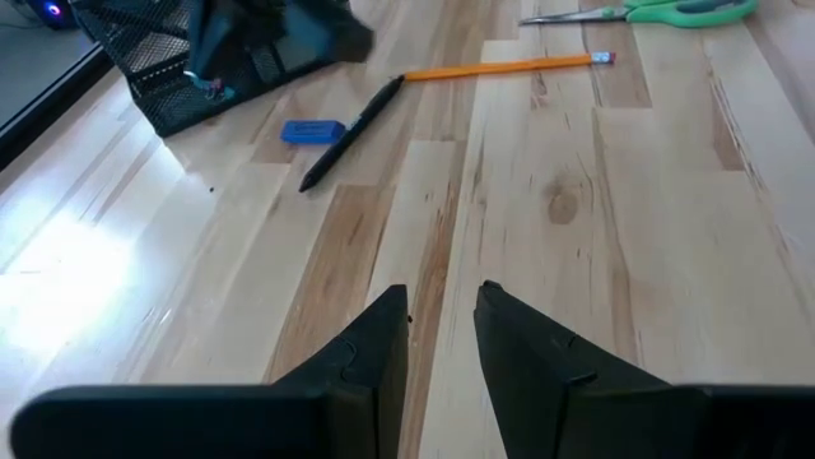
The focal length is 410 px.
Q1. Gripper fingertips — closer to the small blue eraser @ x=307, y=133 or the dark pen @ x=321, y=167? Return JSON.
A1. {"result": "dark pen"}

